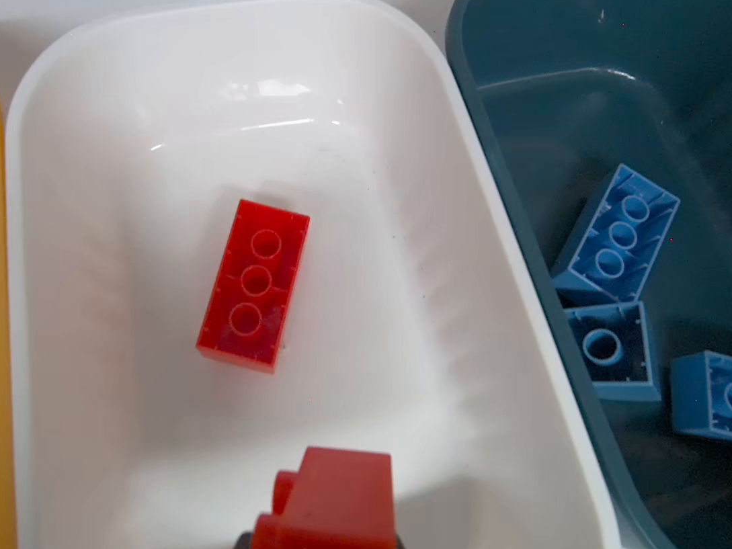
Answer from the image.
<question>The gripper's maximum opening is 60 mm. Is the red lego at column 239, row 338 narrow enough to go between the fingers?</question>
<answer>yep</answer>
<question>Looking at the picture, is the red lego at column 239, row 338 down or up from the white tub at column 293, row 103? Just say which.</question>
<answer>down</answer>
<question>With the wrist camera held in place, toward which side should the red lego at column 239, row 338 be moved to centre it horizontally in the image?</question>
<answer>right</answer>
